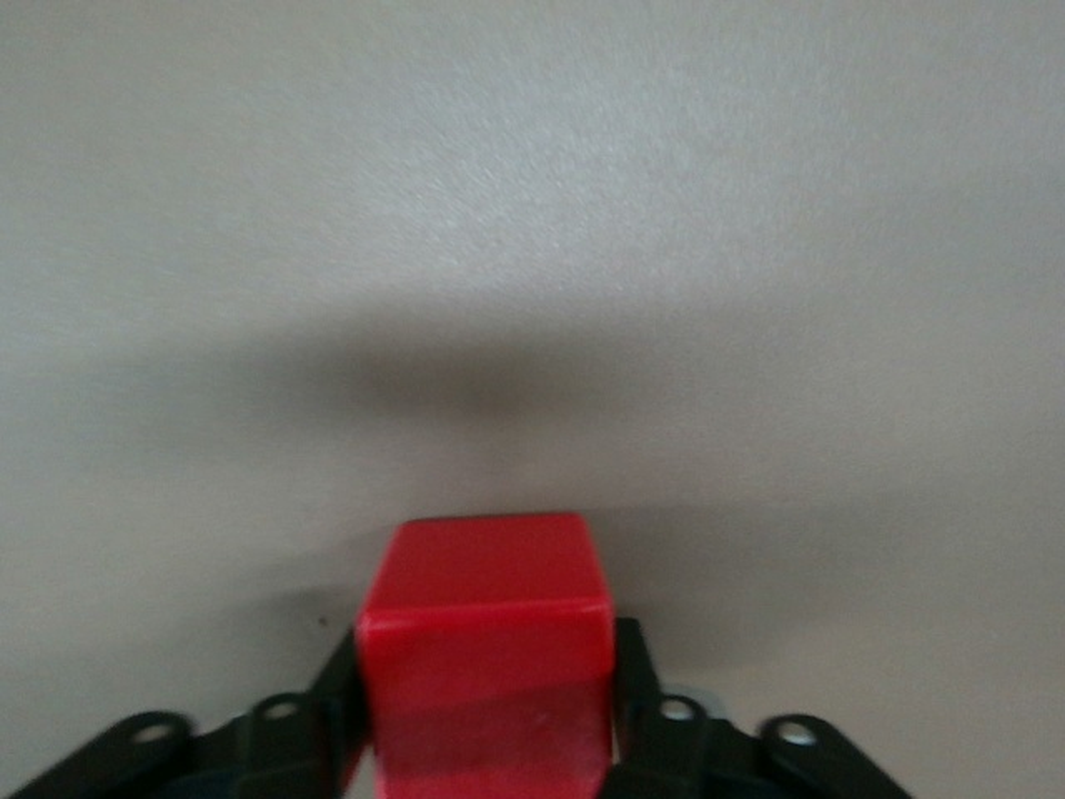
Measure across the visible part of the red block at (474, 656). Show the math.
Physical span ≈ 5.0 cm
Edge pixels: (360, 656), (613, 656)
Apparent span = 613 - 360 = 253 px
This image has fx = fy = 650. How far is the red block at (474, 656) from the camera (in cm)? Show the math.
Depth = focal length × physical span / apparent span = 650 × 5.0 / 253 = 12.8 cm
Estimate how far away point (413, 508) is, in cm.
16.5
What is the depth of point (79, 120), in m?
0.142
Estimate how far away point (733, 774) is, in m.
0.104
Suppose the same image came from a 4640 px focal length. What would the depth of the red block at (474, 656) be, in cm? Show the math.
Depth = focal length × physical span / apparent span = 4640 × 5.0 / 253 = 91.7 cm
